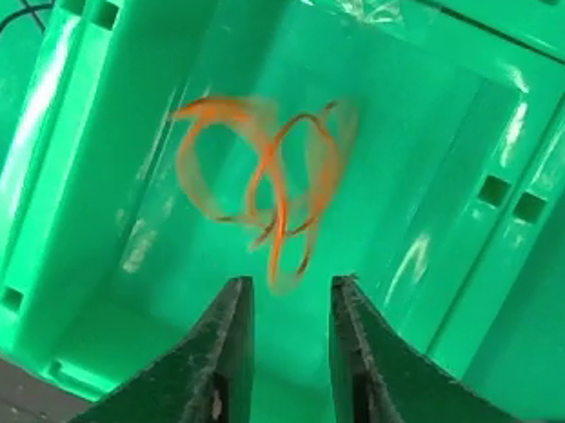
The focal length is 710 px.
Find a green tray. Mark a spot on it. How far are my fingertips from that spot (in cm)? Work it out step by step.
Where the fingertips would meet: at (289, 297), depth ≈ 14.9 cm
Green tray: at (217, 8), depth ≈ 25.5 cm
Forward = object depth - fingertip depth = 25.5 - 14.9 = 10.6 cm
Right of the fingertips ≈ -2.8 cm
Down from the fingertips ≈ -9.1 cm
Total distance = sqrt(forward^2 + right^2 + down^2) = sqrt(10.6^2 + (-2.8)^2 + (-9.1)^2) = 14.2 cm
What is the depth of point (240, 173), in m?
0.270
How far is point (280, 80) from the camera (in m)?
0.259
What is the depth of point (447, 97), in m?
0.251
